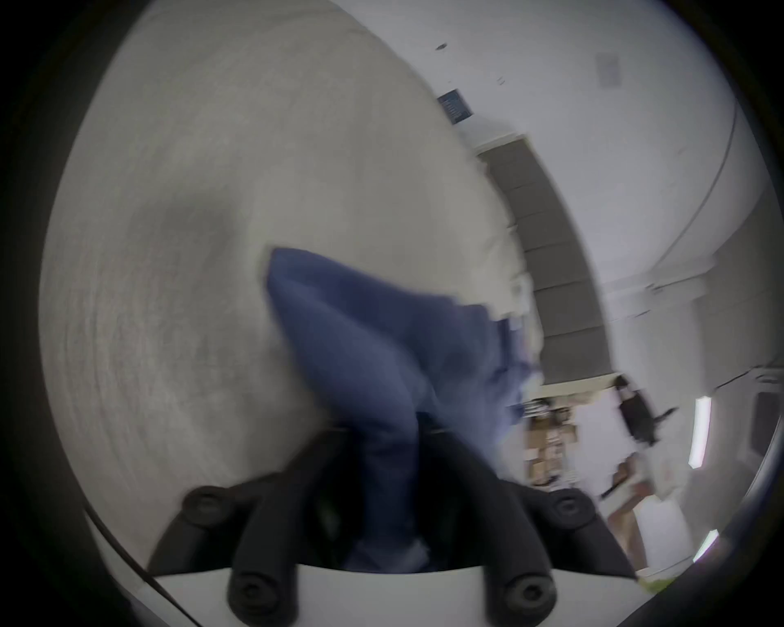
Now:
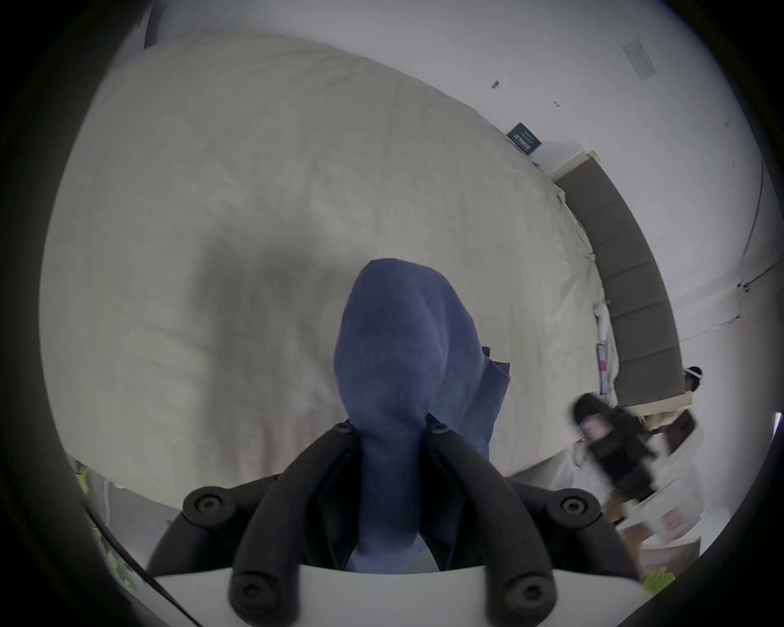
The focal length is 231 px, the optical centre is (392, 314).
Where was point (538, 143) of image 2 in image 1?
[469, 114]
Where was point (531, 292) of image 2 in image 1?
[447, 220]
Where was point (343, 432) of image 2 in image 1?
on the gripper
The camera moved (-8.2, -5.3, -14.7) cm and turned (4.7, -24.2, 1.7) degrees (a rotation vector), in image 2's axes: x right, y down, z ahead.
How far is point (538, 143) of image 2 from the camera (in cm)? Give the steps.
In image 1: (469, 114)
Lens distortion: too large to triangulate
Depth ~ 79.6 cm
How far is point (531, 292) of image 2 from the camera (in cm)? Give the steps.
In image 1: (447, 220)
Lens distortion: too large to triangulate
Depth ~ 35.4 cm
